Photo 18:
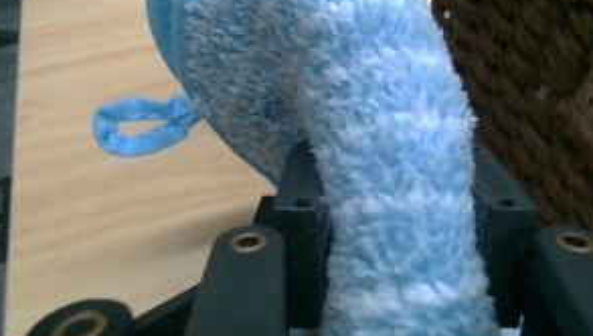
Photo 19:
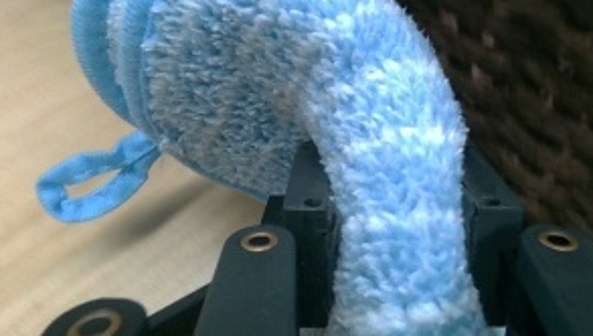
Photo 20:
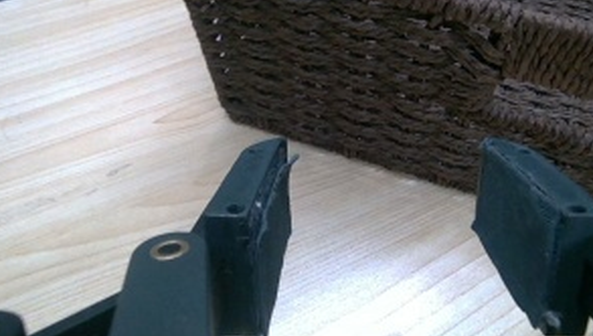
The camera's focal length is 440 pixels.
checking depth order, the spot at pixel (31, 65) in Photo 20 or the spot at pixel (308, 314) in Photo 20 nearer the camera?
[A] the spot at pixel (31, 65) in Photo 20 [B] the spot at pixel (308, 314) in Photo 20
[B]
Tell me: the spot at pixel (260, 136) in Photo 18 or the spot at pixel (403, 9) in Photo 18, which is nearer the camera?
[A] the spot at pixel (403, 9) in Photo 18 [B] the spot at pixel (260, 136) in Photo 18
[A]
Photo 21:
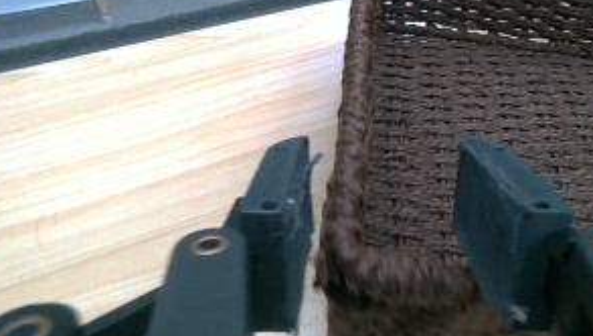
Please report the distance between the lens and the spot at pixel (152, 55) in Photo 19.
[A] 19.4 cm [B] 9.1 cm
[B]
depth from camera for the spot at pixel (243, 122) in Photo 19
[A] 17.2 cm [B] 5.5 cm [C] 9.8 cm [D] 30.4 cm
[C]
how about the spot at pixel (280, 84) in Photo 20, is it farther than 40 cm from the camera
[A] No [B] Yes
[A]
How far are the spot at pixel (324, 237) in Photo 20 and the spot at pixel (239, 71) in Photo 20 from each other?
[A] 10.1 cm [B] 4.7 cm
[A]
